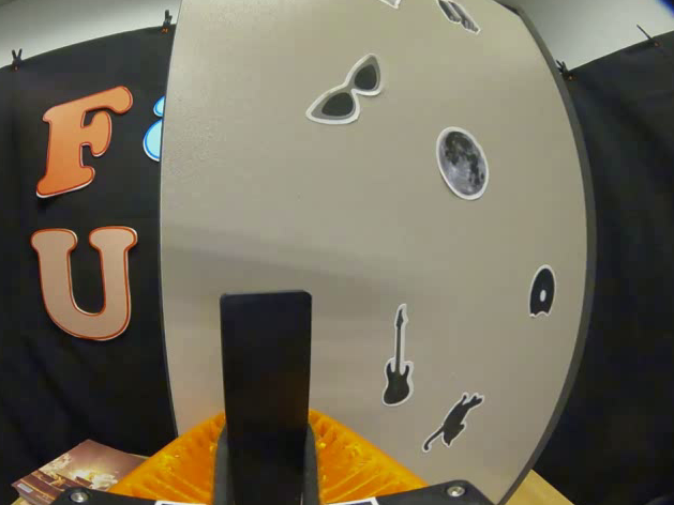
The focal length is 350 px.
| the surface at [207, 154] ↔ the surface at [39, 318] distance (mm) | 999 |
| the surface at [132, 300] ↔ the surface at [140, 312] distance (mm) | 44 |
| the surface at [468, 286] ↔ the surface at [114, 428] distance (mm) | 1042 |
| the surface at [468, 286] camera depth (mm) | 224 |
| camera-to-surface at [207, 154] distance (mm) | 160 |
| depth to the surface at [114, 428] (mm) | 739 |
